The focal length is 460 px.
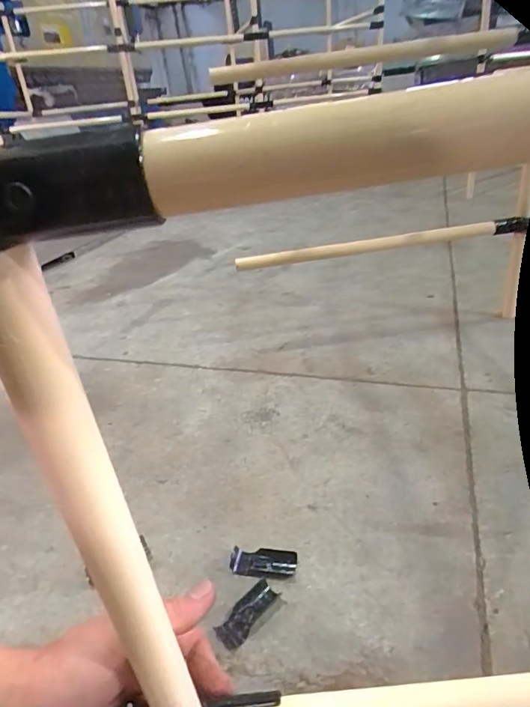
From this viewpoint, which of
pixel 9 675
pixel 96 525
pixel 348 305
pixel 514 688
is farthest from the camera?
pixel 348 305

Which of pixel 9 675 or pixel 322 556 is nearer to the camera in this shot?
pixel 9 675

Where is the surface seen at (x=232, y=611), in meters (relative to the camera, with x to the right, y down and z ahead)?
(-0.038, 0.300, 0.539)

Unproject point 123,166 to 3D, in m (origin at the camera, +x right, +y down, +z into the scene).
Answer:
(-0.044, -0.058, 0.144)

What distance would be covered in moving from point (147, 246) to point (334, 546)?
1.835 metres

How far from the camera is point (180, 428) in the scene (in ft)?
2.831

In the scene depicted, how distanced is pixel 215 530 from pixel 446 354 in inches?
25.76

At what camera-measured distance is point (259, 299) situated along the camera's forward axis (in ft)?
4.614

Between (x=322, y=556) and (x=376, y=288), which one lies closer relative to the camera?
(x=322, y=556)

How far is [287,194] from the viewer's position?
0.519 feet

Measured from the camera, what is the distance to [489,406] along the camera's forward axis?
0.858 metres

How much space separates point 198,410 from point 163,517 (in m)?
0.264

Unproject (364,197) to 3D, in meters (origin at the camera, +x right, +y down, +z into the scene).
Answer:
(0.572, -0.901, 2.676)

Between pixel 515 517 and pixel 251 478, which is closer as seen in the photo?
pixel 515 517

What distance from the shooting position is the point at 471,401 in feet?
2.874

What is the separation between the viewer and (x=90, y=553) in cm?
21.5

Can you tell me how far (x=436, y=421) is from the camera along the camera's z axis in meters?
0.825

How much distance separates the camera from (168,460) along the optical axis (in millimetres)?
785

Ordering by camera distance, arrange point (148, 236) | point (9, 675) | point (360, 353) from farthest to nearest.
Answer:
1. point (148, 236)
2. point (360, 353)
3. point (9, 675)

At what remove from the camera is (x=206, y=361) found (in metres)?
1.076

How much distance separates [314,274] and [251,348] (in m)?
0.562

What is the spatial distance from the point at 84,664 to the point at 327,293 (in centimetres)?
121.2

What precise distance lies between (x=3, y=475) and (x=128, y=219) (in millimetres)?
800
